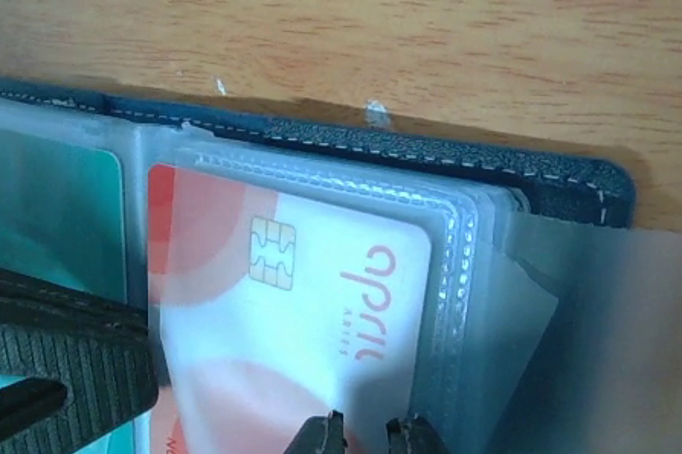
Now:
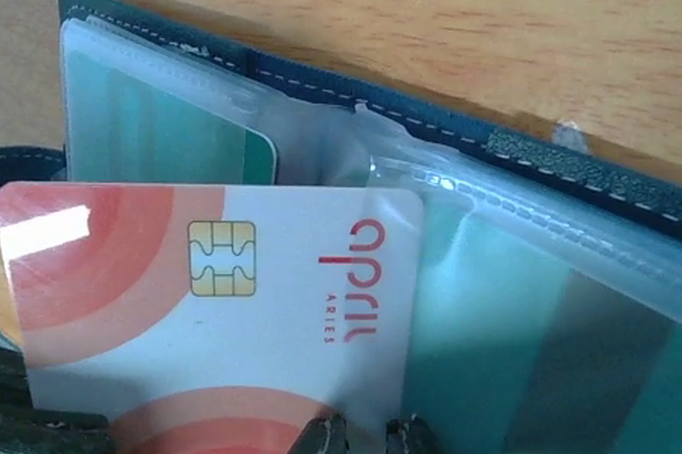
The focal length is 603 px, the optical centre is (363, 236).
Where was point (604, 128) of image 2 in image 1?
[400, 104]
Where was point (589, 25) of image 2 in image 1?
[385, 26]
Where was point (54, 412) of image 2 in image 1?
moved
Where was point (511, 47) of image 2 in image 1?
[333, 45]
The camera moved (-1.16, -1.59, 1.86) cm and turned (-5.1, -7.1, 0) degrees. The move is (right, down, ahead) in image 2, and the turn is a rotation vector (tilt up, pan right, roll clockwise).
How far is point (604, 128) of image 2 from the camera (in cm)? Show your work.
In image 1: (400, 104)
Lens distortion: small
Without the rotation = (400, 104) rotated by (5.1, 7.1, 0) degrees = (478, 44)
Parallax in x = 478 - 604 = -126 px
Pixels from centre = 478 - 363 = 115 px
Depth = (focal length · move right - pixels from centre · move ahead) / parallax = (603 · (-1.16) - 115 · 1.86) / (-126) = (-699.48 - 213.9) / (-126) = -913.38 / (-126) = 7.2 cm
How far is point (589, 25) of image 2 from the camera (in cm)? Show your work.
In image 1: (385, 26)
Lens distortion: small
Without the rotation = (385, 26) rotated by (5.1, 7.1, 0) degrees = (463, -39)
Parallax in x = 463 - 589 = -126 px
Pixels from centre = 463 - 363 = 100 px
Depth = (focal length · move right - pixels from centre · move ahead) / parallax = (603 · (-1.16) - 100 · 1.86) / (-126) = (-699.48 - 186) / (-126) = -885.48 / (-126) = 7.0 cm
